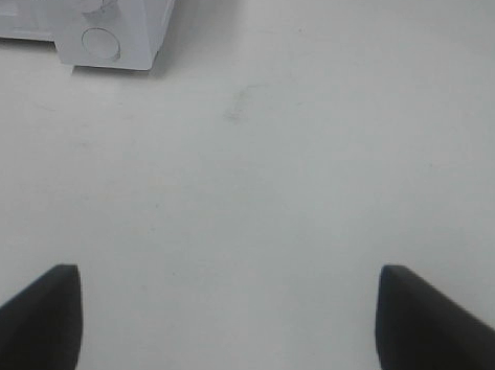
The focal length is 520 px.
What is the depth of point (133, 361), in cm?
34.4
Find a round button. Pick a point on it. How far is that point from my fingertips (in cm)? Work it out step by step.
Where the fingertips would meet: pixel (232, 301), depth ≈ 12.0 cm
Round button: pixel (99, 43), depth ≈ 50.0 cm
Ahead = object depth - fingertip depth = 50.0 - 12.0 = 38.0 cm
Right of the fingertips ≈ -12.5 cm
Down from the fingertips ≈ -14.8 cm
Total distance = √(ahead² + right² + down²) = √(38.0² + (-12.5)² + (-14.8)²) = 42.7 cm
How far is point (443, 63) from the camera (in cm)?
55.3
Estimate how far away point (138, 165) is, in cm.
45.5
